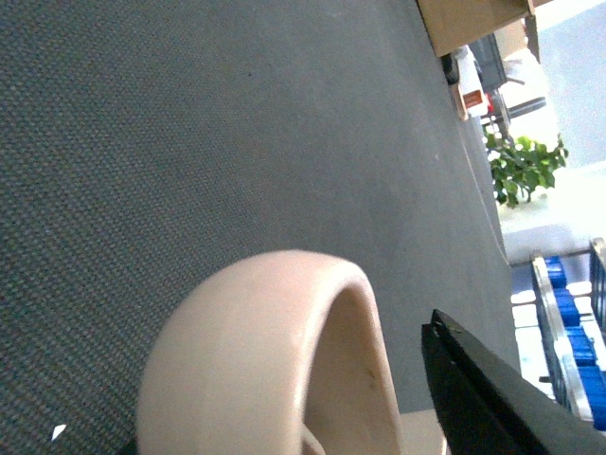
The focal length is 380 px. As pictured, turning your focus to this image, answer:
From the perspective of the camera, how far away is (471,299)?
2.052 feet

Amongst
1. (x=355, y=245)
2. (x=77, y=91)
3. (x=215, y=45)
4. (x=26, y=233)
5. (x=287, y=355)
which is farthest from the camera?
(x=355, y=245)

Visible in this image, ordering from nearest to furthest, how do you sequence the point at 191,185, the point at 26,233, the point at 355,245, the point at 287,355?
the point at 287,355
the point at 26,233
the point at 191,185
the point at 355,245

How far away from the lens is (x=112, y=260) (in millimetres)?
119

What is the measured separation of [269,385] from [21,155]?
97 mm

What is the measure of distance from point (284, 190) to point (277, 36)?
4.72 inches

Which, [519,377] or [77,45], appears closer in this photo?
[519,377]

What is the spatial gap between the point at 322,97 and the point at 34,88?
0.220 metres

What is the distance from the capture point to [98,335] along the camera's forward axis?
0.363 feet

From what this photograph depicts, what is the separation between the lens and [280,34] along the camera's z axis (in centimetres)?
26.4

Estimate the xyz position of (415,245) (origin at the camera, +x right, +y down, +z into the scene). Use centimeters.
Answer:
(11.4, 0.8, 42.1)

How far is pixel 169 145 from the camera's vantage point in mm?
148

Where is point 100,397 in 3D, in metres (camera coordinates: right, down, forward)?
(-0.061, 0.046, 0.107)

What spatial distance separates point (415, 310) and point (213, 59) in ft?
0.920

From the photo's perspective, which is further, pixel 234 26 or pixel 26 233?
pixel 234 26

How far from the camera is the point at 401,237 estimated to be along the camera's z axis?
1.269ft

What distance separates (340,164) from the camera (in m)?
0.298

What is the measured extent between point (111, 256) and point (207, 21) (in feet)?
0.450

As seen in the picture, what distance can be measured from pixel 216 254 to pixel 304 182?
0.098 metres

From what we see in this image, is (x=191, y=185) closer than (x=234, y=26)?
Yes

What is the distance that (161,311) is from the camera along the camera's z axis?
0.129 metres

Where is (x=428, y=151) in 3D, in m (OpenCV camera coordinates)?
(0.192, -0.144, 0.628)

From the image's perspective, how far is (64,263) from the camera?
107mm
